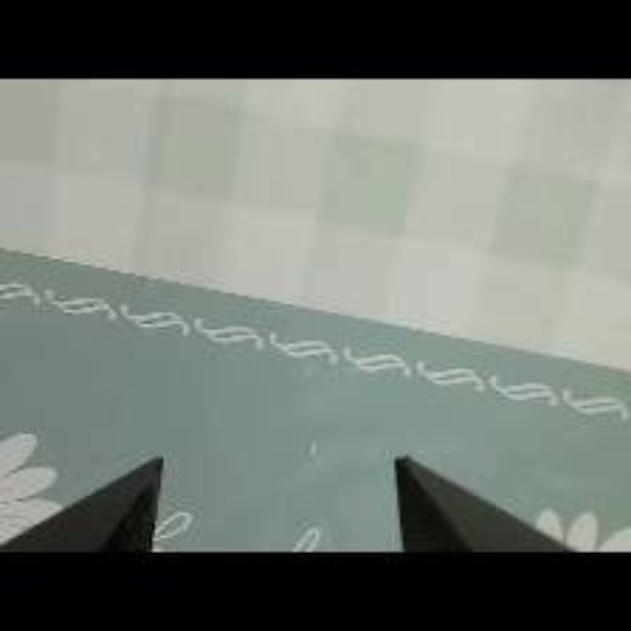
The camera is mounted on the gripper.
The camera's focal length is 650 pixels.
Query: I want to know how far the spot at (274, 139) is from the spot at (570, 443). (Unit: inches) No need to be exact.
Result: 8 inches
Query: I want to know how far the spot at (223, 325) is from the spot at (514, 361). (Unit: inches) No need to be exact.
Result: 6 inches
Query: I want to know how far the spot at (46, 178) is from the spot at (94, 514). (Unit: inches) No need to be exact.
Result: 8 inches
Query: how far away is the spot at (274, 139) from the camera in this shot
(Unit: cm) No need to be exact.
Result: 29 centimetres
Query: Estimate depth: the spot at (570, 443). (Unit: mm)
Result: 324 millimetres
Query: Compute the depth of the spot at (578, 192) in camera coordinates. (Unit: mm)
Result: 296 millimetres
